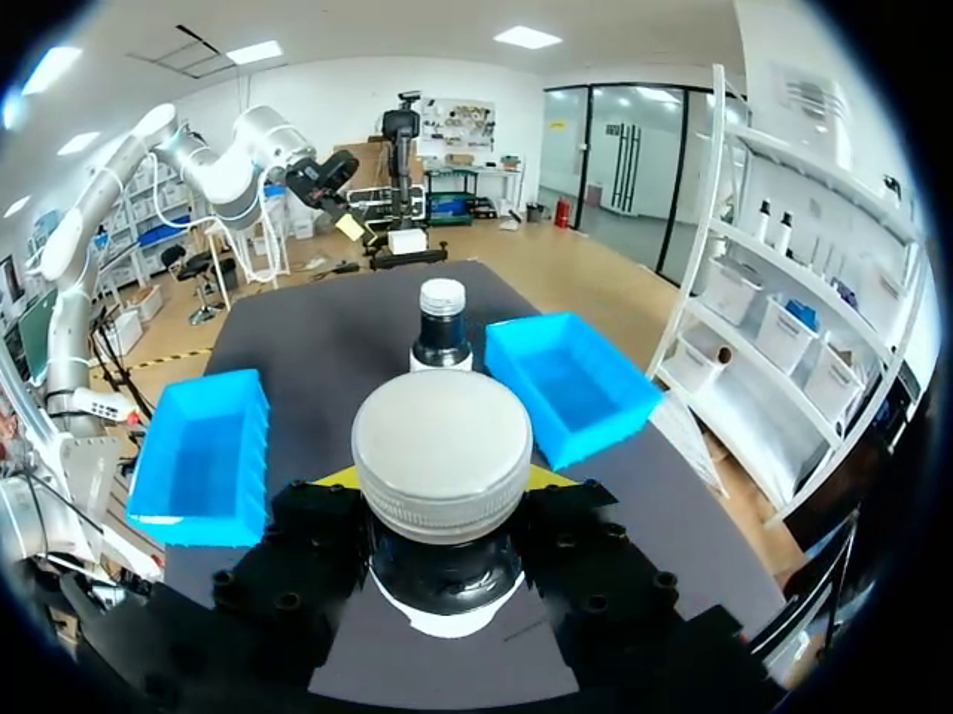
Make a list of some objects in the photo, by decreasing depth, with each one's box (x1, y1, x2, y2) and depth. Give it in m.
red fire extinguisher: [554, 196, 570, 228]; 4.011 m
cardboard box: [445, 153, 475, 167]; 3.846 m
white storage bin: [293, 219, 314, 239]; 3.415 m
cardboard box: [335, 141, 424, 190]; 3.250 m
white storage bin: [664, 335, 727, 393]; 1.219 m
blue plastic bin: [484, 312, 663, 470]; 0.444 m

